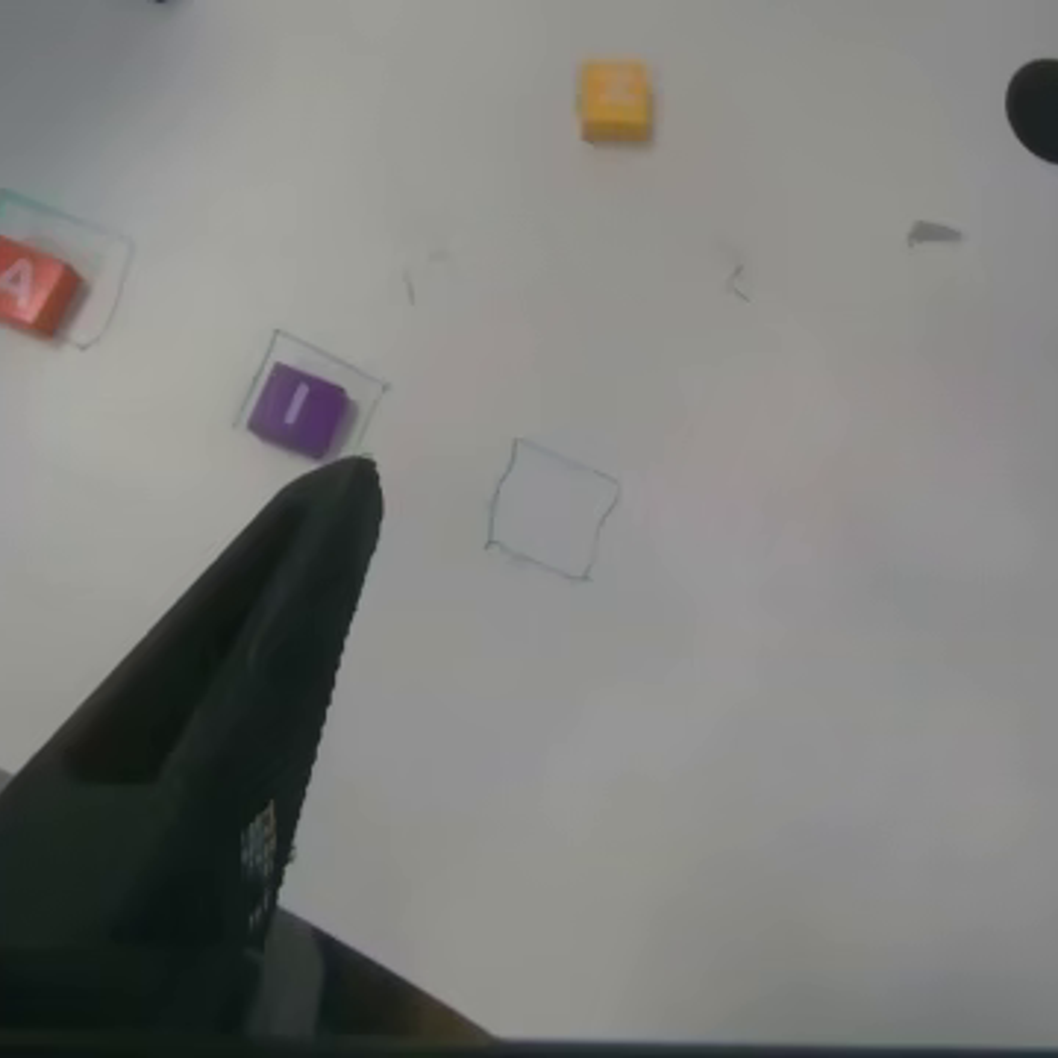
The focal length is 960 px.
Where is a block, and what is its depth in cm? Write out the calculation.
Location: (22, 283)
Edges: (5, 321), (40, 250)
Span in the image = sqrt((40 - 5)^2 + (321 - 250)^2) = 79 px
Physical span: about 3.1 cm
Depth = focal length * physical span / span in the image = 960 * 3.1 / 79 = 37.7 cm
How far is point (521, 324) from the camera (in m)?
0.424
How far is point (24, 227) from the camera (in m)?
0.389
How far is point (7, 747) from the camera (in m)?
0.364
